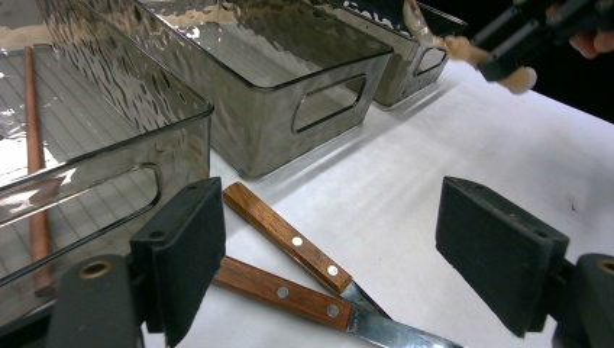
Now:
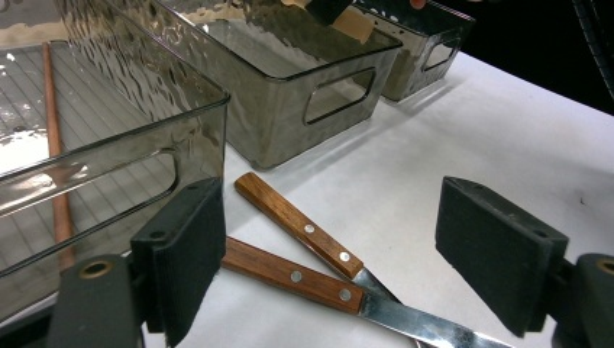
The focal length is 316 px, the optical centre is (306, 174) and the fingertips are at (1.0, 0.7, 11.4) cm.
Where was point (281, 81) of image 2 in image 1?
[268, 91]
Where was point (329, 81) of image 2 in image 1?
[318, 89]
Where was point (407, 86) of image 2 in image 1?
[399, 90]
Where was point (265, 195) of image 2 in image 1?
[252, 206]
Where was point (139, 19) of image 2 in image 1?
[124, 24]
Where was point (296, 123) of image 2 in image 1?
[284, 132]
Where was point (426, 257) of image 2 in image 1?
[416, 268]
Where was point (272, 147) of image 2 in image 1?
[260, 155]
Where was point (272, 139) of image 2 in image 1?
[260, 148]
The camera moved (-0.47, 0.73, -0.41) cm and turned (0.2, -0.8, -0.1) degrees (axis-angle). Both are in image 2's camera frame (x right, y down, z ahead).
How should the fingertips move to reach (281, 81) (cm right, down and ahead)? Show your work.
In image 1: (268, 91)
Lens distortion: small
Without the rotation = (268, 91) rotated by (-0.2, 0.8, 0.1) degrees = (273, 92)
Shift in y = 92 - 81 = 11 px
Pixels from centre = 92 - 174 = -82 px
Depth = (focal length * move down - pixels from centre * move ahead) / shift = (316 * 0.73 - (-82) * (-0.41)) / 11 = (230.68 - 33.62) / 11 = 197.06 / 11 = 17.9 cm
Right of the camera = (x - centre x) * depth / focal length = (281 - 306) * 17.9 / 316 = -1.4 cm
Down from the camera = (y - centre y) * depth / focal length = (81 - 174) * 17.9 / 316 = -5.3 cm
Offset = (right, down, depth) - fingertips = (-1.4, -5.3, 17.9) - (1.0, 0.7, 11.4) = (-2.4, -6.0, 6.5) cm
Between the fingers? no
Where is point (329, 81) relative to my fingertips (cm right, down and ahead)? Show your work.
In image 1: (318, 89)
Lens distortion: small
Without the rotation = (318, 89) rotated by (-0.2, 0.8, 0.1) degrees = (323, 90)
Shift in y = 90 - 81 = 9 px, too small to triangulate
Estimated depth ~ 22.0 cm
Right of the camera = (x - centre x) * depth / focal length = (329 - 306) * 22.0 / 316 = 1.6 cm
Down from the camera = (y - centre y) * depth / focal length = (81 - 174) * 22.0 / 316 = -6.5 cm
Offset = (right, down, depth) - fingertips = (1.6, -6.5, 22.0) - (1.0, 0.7, 11.4) = (0.6, -7.2, 10.6) cm
Between the fingers? no
